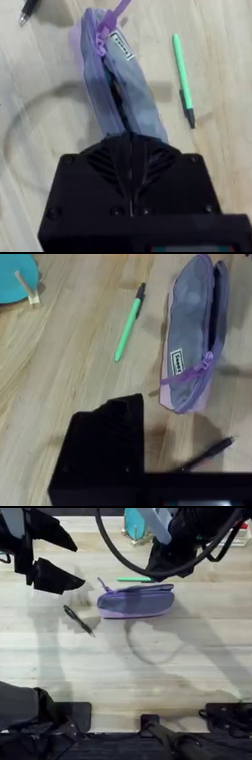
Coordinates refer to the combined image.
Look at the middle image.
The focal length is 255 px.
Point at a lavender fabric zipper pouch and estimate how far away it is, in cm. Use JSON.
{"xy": [192, 337], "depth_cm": 32.4}
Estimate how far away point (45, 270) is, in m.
0.434
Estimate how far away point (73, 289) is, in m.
0.427
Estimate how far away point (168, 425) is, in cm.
37.8
